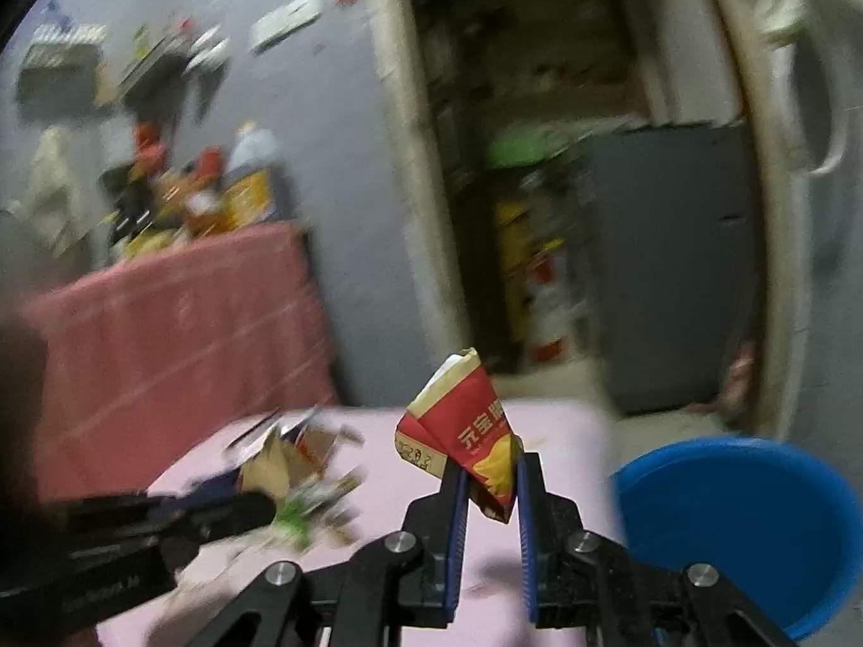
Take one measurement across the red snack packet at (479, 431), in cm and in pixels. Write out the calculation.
True size ≈ 3.6 cm
Endpoints: (420, 392), (518, 458)
Apparent size = √((518 − 420)² + (458 − 392)²) = 118 px
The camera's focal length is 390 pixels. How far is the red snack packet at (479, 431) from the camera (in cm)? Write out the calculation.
Depth = focal length × true size ÷ apparent size = 390 × 3.6 ÷ 118 = 11.9 cm
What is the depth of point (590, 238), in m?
1.06
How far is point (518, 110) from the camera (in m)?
1.61
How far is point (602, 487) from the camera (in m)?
0.25
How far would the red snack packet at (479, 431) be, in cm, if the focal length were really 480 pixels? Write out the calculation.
Depth = focal length × true size ÷ apparent size = 480 × 3.6 ÷ 118 = 14.6 cm
